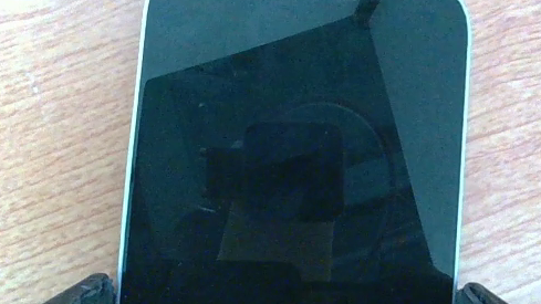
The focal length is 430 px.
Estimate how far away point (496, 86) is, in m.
0.101
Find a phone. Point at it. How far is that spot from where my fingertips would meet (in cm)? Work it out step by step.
Where the fingertips would meet: at (286, 296), depth ≈ 9.6 cm
Phone: at (288, 272), depth ≈ 9.0 cm
Ahead = object depth - fingertip depth = 9.0 - 9.6 = -0.6 cm
Right of the fingertips ≈ 0.0 cm
Down from the fingertips ≈ -0.7 cm
Straight-line distance = sqrt(ahead^2 + right^2 + down^2) = sqrt((-0.6)^2 + 0.0^2 + (-0.7)^2) = 0.9 cm
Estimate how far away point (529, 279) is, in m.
0.100
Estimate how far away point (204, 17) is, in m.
0.092
